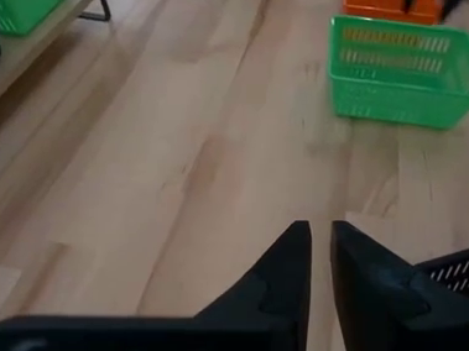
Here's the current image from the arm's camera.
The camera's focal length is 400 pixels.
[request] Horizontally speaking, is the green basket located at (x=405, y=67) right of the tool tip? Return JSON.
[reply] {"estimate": true}
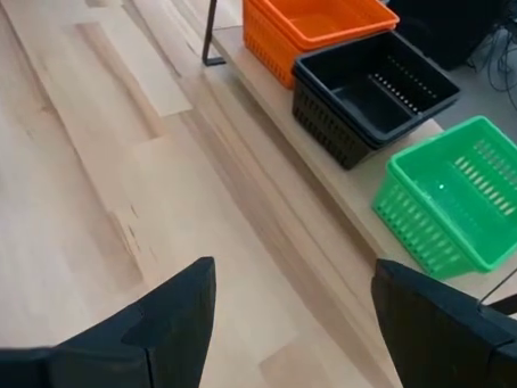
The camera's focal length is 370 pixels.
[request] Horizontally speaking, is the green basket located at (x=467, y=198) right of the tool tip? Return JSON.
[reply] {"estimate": true}
